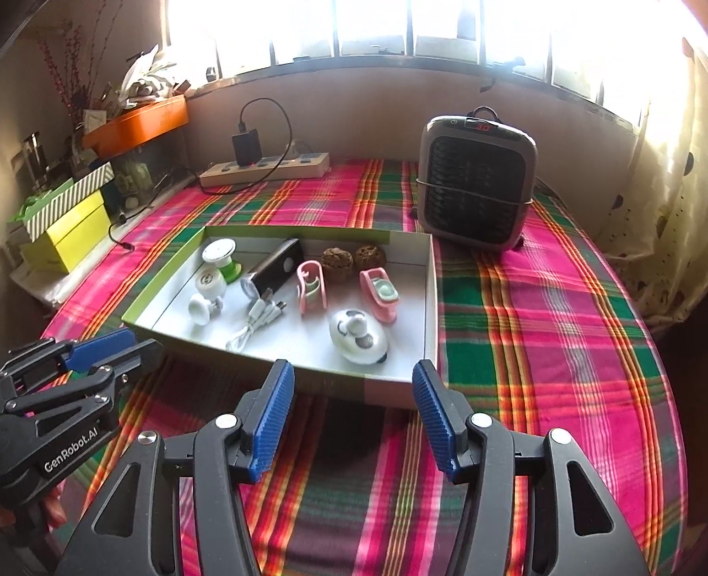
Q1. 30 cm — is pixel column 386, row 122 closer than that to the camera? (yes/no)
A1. no

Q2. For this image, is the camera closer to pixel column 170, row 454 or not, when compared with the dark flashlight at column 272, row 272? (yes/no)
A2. yes

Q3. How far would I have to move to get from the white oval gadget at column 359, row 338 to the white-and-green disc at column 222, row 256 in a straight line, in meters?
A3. 0.148 m

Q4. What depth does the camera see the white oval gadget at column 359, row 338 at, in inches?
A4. 7.0 in

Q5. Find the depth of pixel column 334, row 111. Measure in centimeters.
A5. 47.8 cm

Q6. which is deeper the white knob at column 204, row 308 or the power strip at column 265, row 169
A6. the power strip

